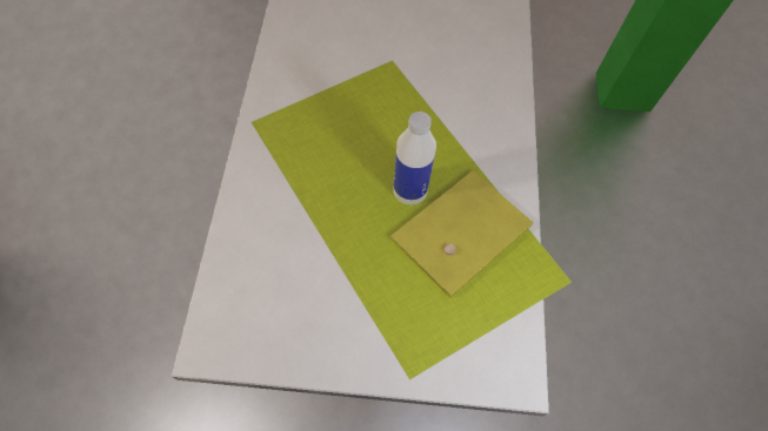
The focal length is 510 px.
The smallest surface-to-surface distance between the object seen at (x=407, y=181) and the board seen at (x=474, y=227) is 1.7 cm.
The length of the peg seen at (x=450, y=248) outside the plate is 0.7 cm.
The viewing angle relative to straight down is 30 degrees.
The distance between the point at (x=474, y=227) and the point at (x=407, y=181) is 13.1 cm.
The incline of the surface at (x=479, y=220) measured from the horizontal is 0 degrees.
